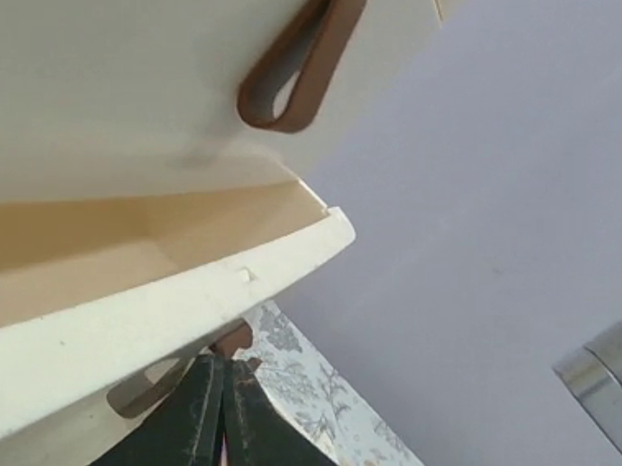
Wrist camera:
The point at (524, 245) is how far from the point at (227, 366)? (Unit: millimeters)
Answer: approximately 469 millimeters
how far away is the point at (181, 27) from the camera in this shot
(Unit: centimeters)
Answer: approximately 10.7 centimeters
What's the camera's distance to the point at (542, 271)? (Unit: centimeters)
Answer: approximately 55.8 centimeters
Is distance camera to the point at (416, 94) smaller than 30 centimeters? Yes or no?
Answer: no
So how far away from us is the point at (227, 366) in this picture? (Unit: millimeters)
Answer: approximately 134 millimeters
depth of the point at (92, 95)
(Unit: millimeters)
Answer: approximately 103 millimeters
